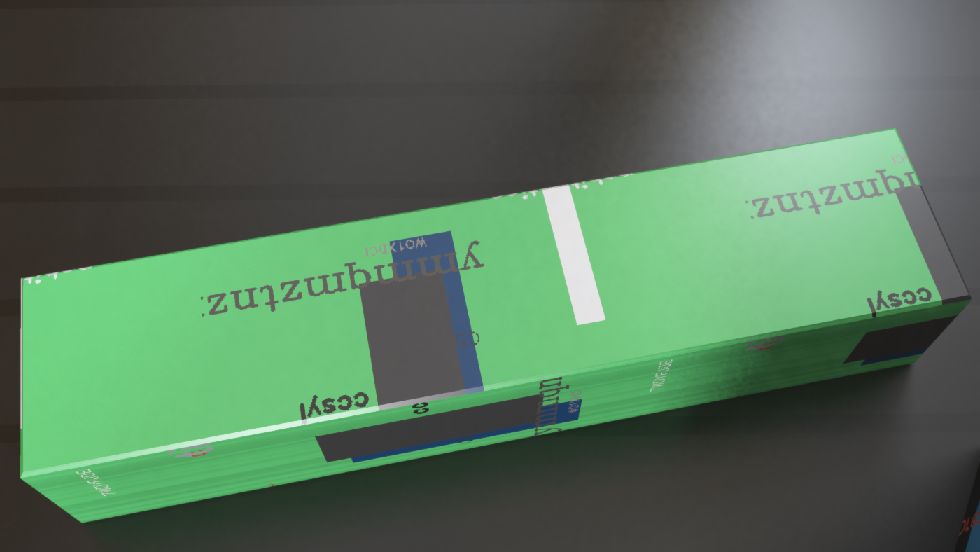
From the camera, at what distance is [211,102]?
0.956ft

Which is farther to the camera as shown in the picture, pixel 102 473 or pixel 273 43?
pixel 273 43

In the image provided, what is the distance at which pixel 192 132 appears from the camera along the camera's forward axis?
0.942 ft

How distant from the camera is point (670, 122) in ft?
0.94

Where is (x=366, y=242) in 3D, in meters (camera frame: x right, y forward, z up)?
(-0.027, 0.230, 0.007)

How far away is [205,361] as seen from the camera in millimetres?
217

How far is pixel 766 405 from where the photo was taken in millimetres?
251

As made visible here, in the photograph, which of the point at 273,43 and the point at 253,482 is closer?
the point at 253,482

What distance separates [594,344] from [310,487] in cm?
7.5

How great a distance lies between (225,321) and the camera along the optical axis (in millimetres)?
221

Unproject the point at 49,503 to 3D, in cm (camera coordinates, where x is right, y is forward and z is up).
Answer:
(-10.0, 24.1, -5.1)

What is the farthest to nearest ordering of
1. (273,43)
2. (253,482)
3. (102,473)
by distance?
(273,43)
(253,482)
(102,473)

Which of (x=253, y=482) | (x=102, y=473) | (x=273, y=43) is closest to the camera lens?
(x=102, y=473)

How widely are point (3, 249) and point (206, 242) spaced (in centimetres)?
5.1

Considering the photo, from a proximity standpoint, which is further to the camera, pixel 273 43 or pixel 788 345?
pixel 273 43

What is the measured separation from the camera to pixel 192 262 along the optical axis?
8.97 inches

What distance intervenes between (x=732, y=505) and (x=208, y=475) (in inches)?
4.55

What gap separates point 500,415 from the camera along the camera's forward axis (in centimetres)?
23.0

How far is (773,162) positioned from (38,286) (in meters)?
0.16

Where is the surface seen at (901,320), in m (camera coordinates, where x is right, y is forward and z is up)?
(0.088, 0.227, -0.009)

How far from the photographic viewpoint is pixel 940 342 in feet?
0.85

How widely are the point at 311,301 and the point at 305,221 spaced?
55 millimetres

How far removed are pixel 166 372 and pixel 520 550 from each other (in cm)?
8.5
